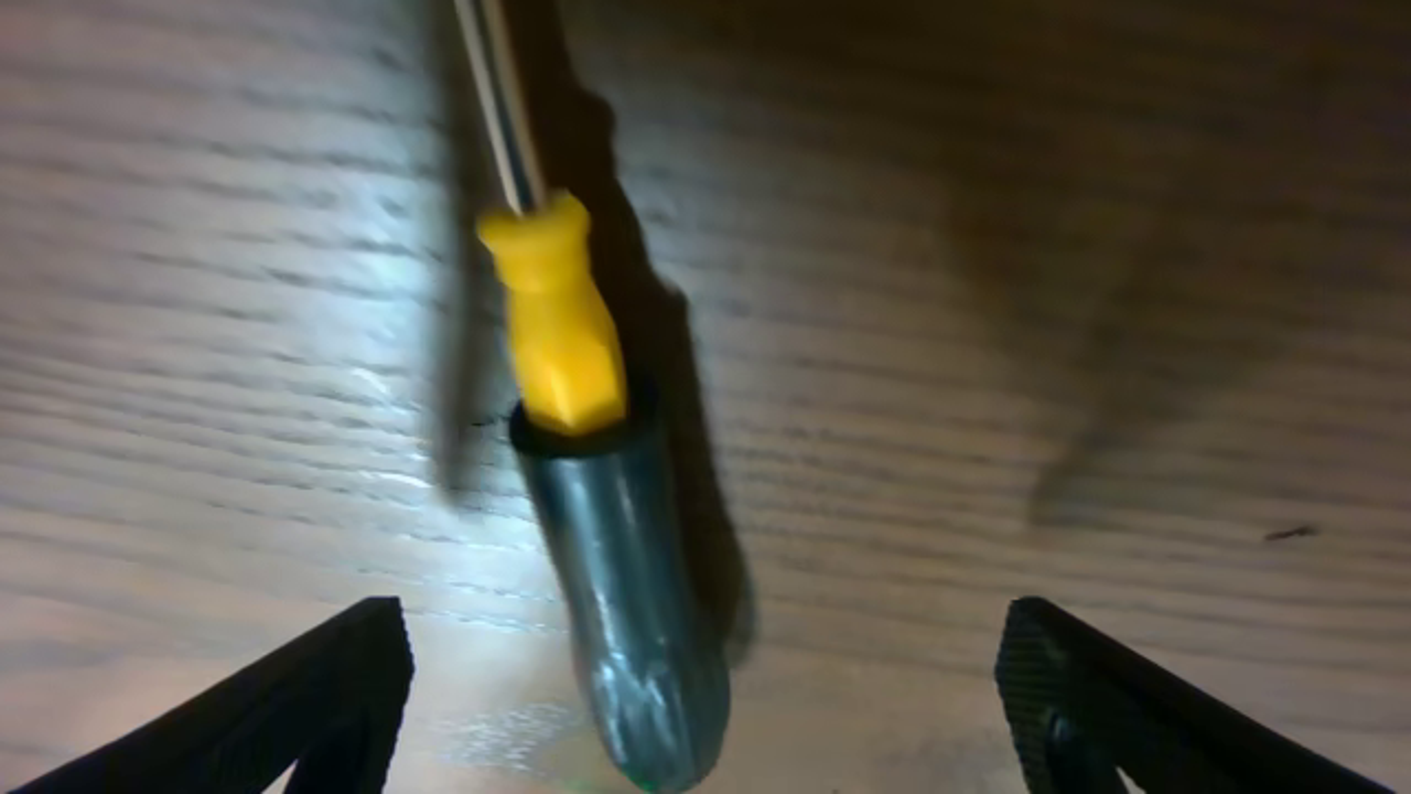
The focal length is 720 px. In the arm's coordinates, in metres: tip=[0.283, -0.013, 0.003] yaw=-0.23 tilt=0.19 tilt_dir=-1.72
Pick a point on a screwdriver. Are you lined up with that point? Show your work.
Screwdriver: at (629, 596)
Going straight down, the gripper lands at: (697, 635)
Gap right in the image ≈ -0.009 m
Gap up in the image ≈ 0.011 m
Image right, in the arm's axes = (cos(yaw), sin(yaw)) = (cos(-0.23), sin(-0.23)) = (0.974, -0.228)
Image up, in the arm's axes = (-sin(yaw), cos(yaw)) = (0.228, 0.974)
Move = gap right * image right + gap up * image up = -0.009 * (0.974, -0.228) + 0.011 * (0.228, 0.974) = (-0.006, 0.013) m
New position = tip + move = (0.283, -0.013) + (-0.006, 0.013) = (0.277, 0.000) m
Length of the move = sqrt((-0.006)^2 + 0.013^2) = 0.014 m
Lined up (within 0.02 m)? 0.014 < 0.02, so yes
